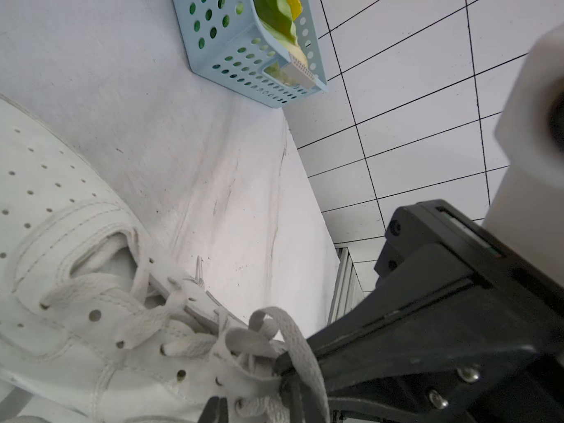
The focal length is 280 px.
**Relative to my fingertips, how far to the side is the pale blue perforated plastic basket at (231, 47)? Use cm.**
1.1 centimeters to the left.

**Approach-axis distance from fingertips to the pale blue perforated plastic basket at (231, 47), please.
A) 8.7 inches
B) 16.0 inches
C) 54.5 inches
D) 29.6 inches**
A) 8.7 inches

